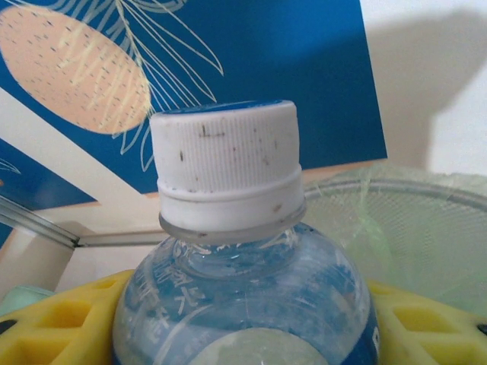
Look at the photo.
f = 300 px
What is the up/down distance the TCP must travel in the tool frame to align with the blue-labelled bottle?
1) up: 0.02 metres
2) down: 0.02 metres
1) up: 0.02 metres
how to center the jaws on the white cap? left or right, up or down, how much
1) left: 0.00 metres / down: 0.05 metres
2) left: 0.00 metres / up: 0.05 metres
2) left: 0.00 metres / up: 0.05 metres
